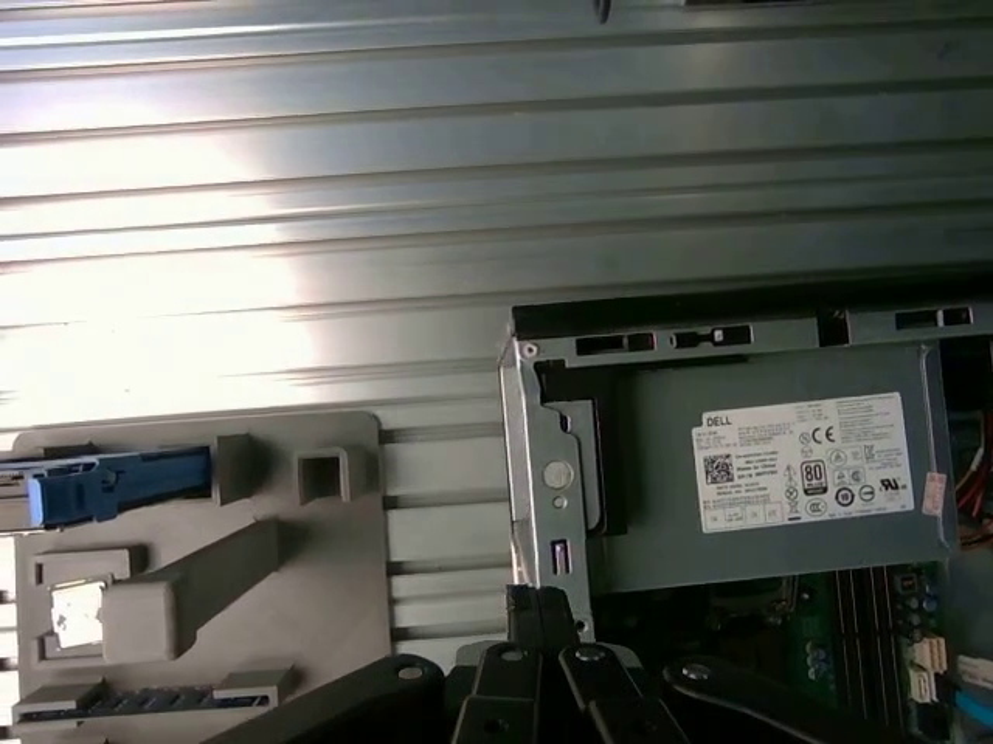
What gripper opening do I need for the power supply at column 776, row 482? 78 mm.
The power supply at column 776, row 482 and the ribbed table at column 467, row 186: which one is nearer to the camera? The power supply.
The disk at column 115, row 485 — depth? 246 mm.
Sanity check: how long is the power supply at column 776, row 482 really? 118 mm.
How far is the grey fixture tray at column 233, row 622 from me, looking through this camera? 362 mm.
